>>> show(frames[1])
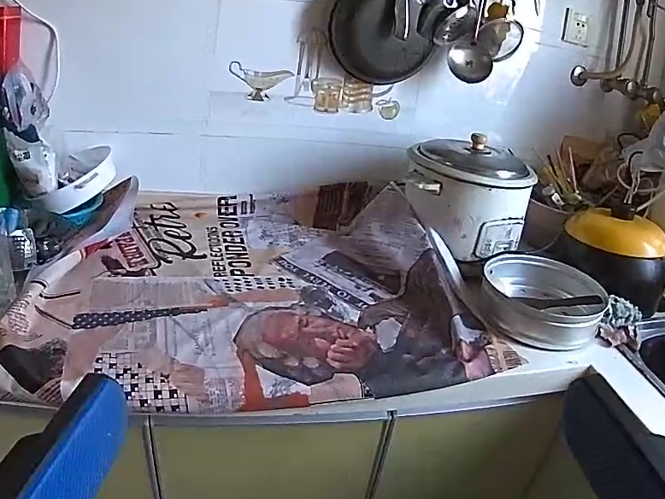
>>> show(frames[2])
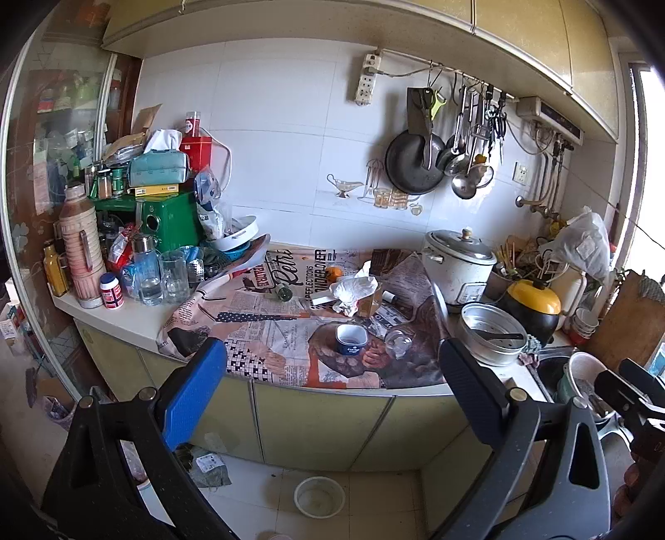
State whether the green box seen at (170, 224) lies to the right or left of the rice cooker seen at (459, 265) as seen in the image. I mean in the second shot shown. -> left
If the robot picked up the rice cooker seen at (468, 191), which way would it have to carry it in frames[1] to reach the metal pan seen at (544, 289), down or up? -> down
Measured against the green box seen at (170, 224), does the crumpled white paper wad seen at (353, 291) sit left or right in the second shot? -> right
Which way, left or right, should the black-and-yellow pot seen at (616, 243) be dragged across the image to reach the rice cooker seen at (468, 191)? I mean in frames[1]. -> left
